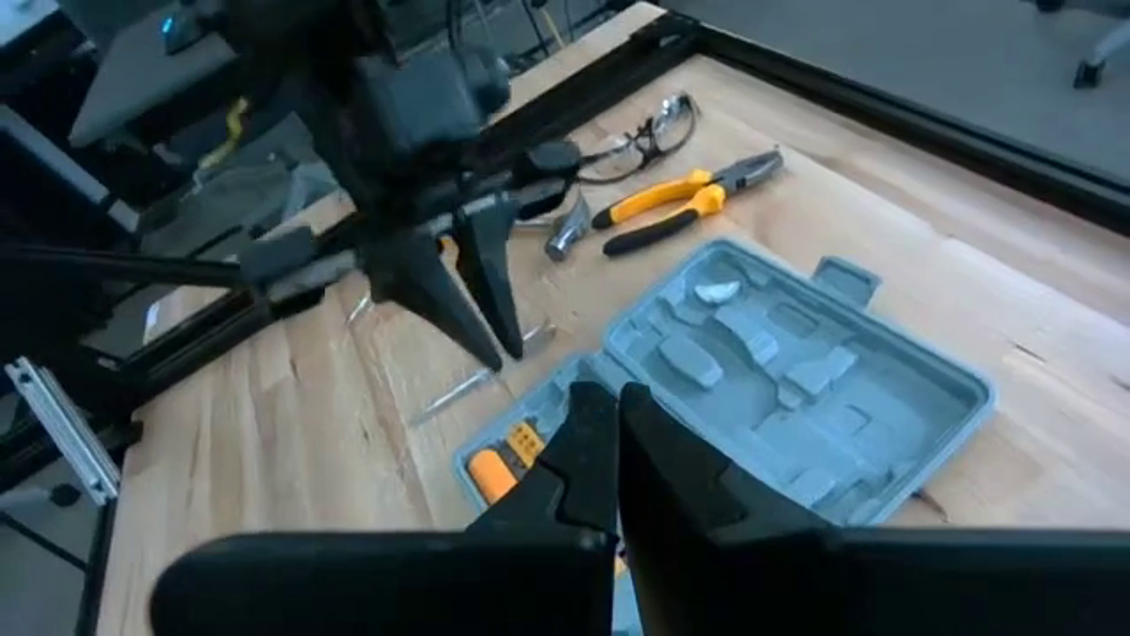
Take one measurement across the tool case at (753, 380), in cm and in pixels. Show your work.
Physical size ≈ 24.8 cm
Endpoints: (553, 372), (993, 391)
Size in the image = √((993 − 553)² + (391 − 372)²) = 440 px
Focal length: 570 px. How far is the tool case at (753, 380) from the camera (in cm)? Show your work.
Depth = focal length × physical size ÷ size in the image = 570 × 24.8 ÷ 440 = 32.1 cm
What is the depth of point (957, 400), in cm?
30.0
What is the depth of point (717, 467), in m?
0.072
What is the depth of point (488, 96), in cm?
25.1
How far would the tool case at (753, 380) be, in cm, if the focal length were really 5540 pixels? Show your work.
Depth = focal length × physical size ÷ size in the image = 5540 × 24.8 ÷ 440 = 312.3 cm
